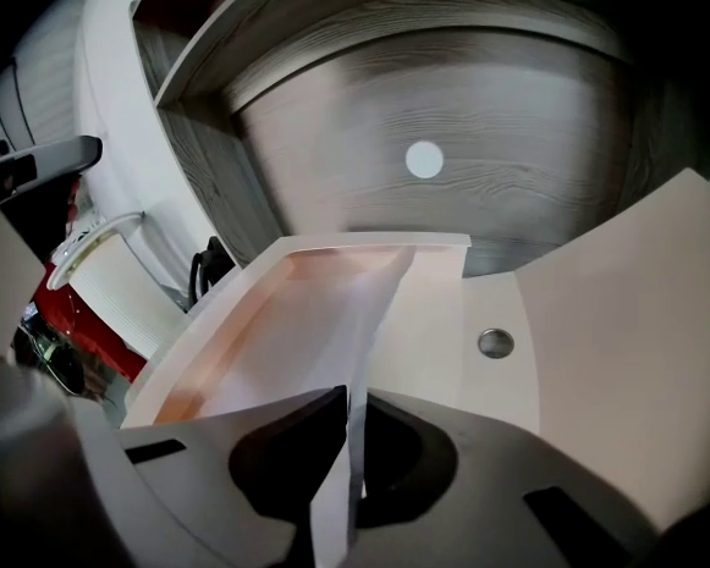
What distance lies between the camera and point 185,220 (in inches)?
21.12

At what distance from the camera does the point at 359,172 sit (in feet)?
0.858

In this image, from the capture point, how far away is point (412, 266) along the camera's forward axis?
0.200 metres

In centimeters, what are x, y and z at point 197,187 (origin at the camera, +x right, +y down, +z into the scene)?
(-25.1, -16.0, 22.4)

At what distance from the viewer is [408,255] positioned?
0.624 ft

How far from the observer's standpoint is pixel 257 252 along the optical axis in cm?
35.0

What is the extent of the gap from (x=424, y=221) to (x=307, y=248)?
0.616 feet

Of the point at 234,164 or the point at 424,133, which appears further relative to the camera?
the point at 234,164

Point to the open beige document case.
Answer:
(442,327)

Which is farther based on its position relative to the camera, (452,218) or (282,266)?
(452,218)

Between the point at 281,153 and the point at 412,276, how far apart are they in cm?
30.1

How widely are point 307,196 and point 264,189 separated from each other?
0.349 feet

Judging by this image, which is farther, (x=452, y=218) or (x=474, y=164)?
(x=452, y=218)

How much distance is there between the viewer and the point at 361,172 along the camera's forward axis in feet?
0.857

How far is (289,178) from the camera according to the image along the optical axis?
0.306 metres

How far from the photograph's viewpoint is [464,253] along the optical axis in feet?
0.569

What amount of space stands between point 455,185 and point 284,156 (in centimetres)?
28.0

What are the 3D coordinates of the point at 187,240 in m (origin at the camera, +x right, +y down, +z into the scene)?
(-0.737, -0.205, 0.637)
